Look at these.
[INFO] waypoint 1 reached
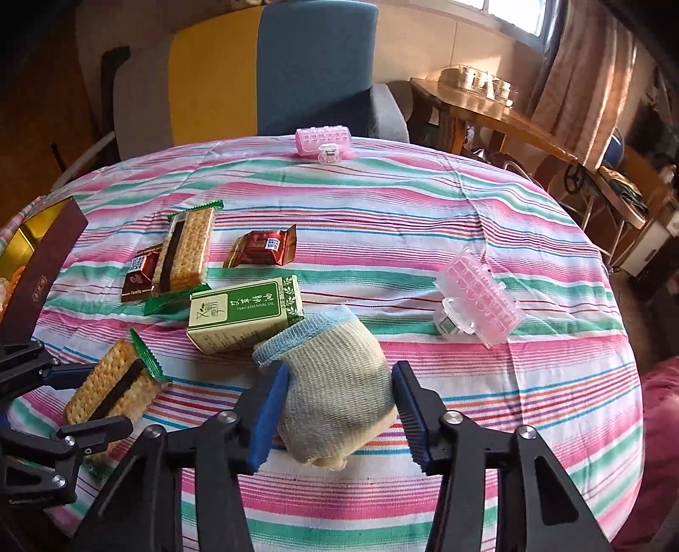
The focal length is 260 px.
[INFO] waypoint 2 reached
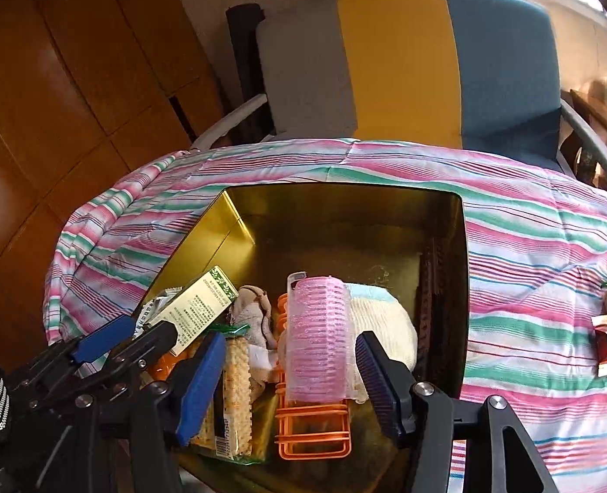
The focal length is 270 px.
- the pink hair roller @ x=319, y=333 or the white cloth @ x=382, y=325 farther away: the white cloth
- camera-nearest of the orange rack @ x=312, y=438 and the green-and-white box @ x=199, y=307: the orange rack
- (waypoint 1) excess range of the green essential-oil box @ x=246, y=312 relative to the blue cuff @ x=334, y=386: 1.3 inches
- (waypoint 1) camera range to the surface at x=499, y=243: 8.9 inches
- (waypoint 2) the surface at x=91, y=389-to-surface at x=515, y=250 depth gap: 5.3 inches
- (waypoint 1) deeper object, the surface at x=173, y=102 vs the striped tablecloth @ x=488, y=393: the surface at x=173, y=102
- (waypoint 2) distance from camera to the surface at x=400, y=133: 33.1 inches
